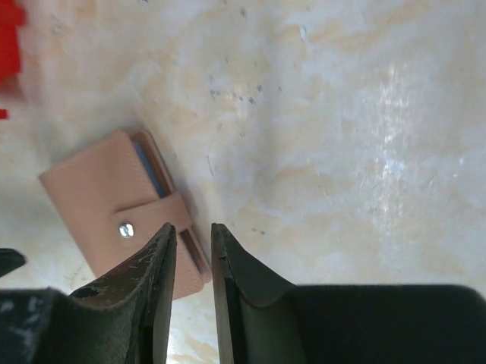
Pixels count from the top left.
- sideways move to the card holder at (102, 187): left 5.5 centimeters
